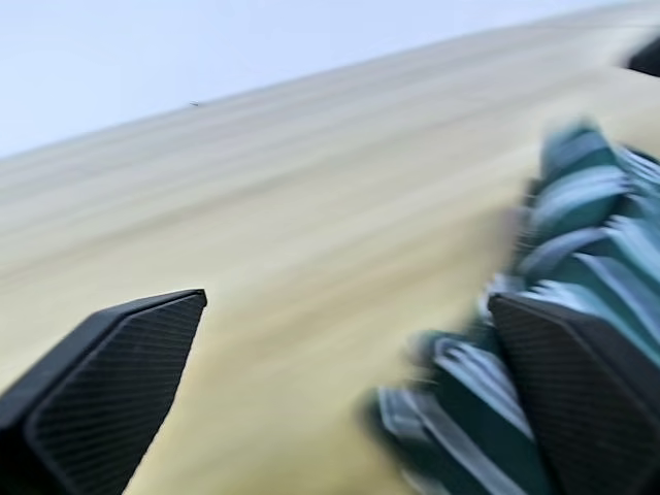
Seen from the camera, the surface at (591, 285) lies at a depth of 11.6 centimeters.
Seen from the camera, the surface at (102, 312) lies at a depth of 6.6 centimeters.
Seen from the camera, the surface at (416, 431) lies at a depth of 11.5 centimeters.
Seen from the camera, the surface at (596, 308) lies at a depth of 10.9 centimeters.
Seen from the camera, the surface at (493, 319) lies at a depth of 9.0 centimeters.
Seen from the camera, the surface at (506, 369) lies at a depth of 8.8 centimeters.
